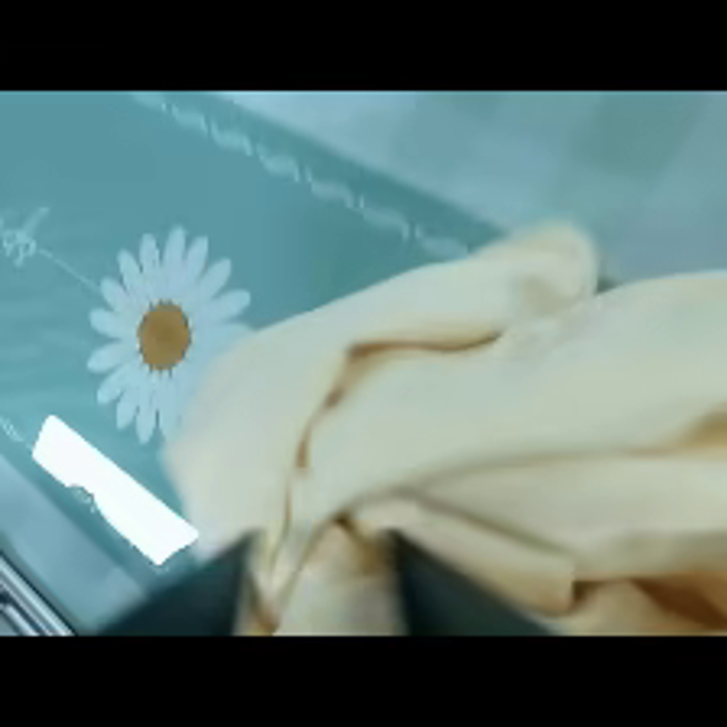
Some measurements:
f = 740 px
Between the spot at pixel (277, 219) and the spot at pixel (485, 180), the greater distance from the camera belongs to the spot at pixel (277, 219).
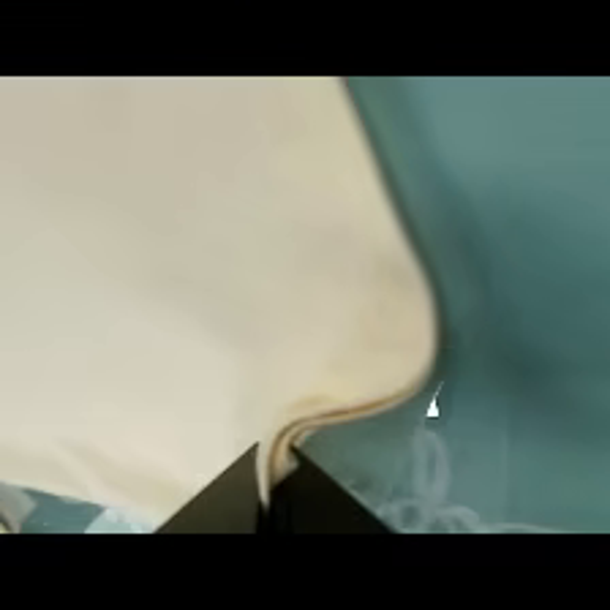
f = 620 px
Between the spot at pixel (565, 219) and the spot at pixel (494, 336), the greater distance from the camera belongs to the spot at pixel (494, 336).
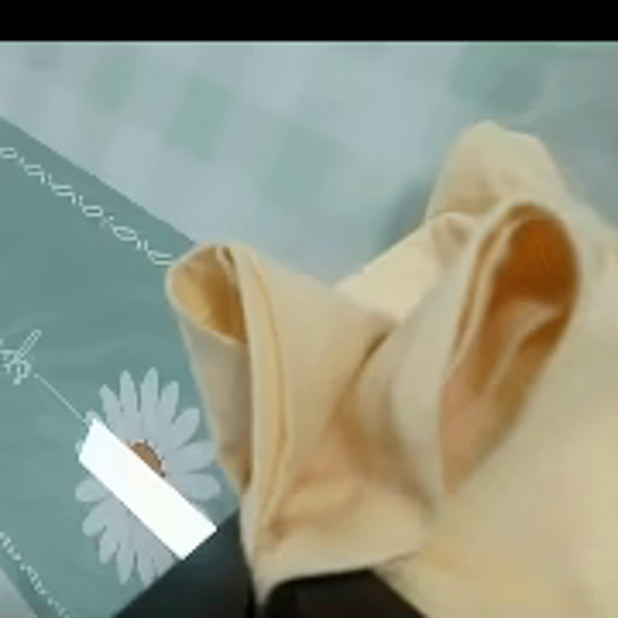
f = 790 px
Between the spot at pixel (434, 118) and the spot at pixel (121, 128), the greater distance from the camera belongs to the spot at pixel (121, 128).
